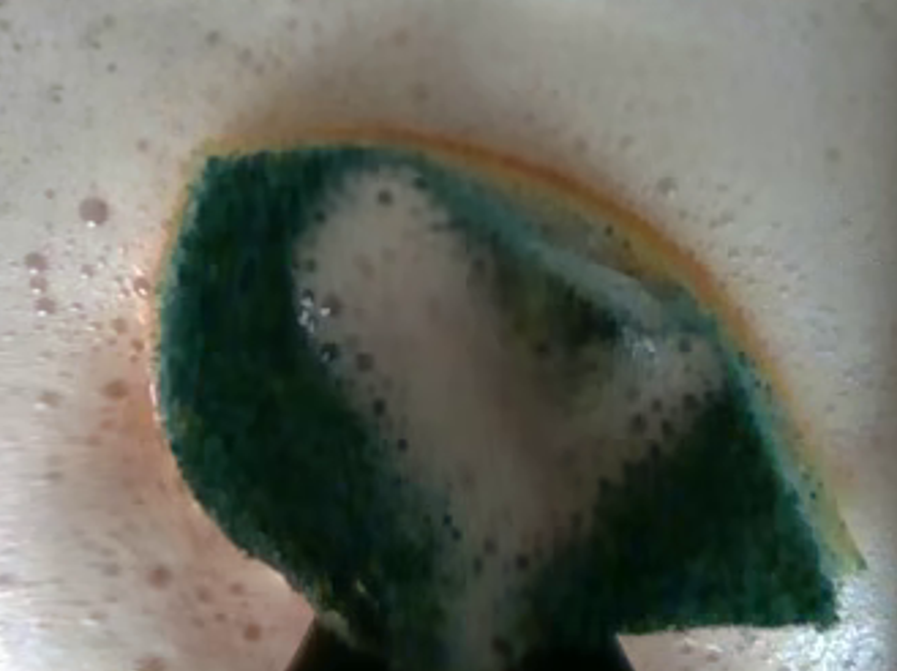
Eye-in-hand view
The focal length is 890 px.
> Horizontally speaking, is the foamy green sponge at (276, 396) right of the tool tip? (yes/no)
No.
